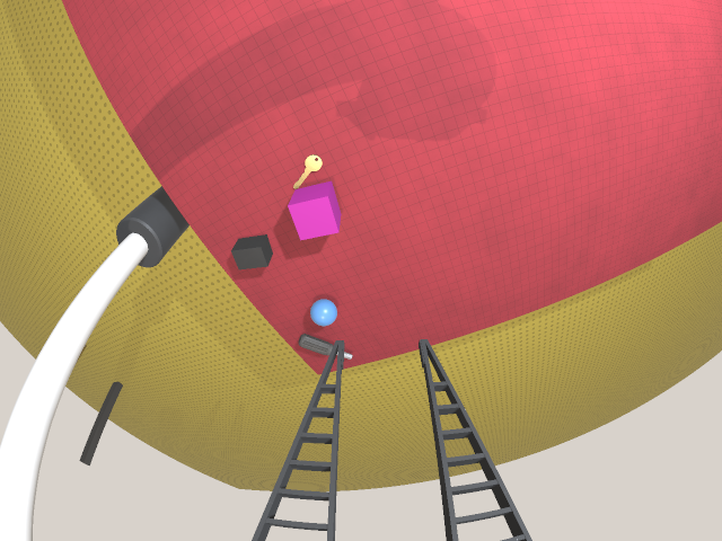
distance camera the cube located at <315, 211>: From the viewpoint of this photo, the cube located at <315, 211> is 31.8 centimetres away.
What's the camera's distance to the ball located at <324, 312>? The picture puts the ball located at <324, 312> at a depth of 42.5 centimetres.
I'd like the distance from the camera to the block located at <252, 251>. Relative to the camera, the block located at <252, 251> sits at a depth of 36.5 centimetres.
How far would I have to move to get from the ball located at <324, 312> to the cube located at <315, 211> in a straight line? Between the ball located at <324, 312> and the cube located at <315, 211>, the distance is 16.3 centimetres.
